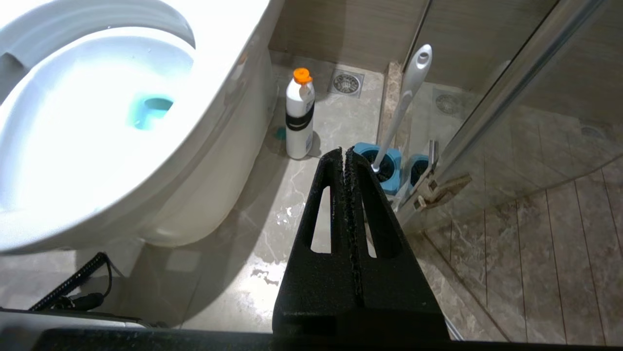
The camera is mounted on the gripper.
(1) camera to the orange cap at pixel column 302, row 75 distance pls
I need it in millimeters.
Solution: 574
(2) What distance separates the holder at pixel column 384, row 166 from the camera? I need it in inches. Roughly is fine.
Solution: 24
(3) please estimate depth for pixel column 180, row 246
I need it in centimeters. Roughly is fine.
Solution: 68
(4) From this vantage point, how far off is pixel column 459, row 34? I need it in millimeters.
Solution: 770
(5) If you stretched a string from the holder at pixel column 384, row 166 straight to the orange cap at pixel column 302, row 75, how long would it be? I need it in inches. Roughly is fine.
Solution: 9
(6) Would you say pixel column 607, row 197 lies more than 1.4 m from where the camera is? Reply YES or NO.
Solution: NO
